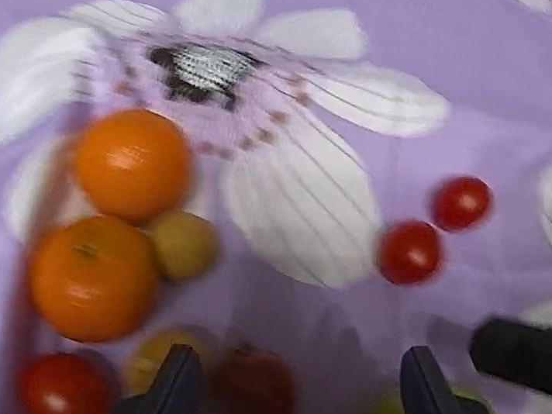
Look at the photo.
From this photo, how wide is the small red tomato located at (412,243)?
roughly 1.0 inches

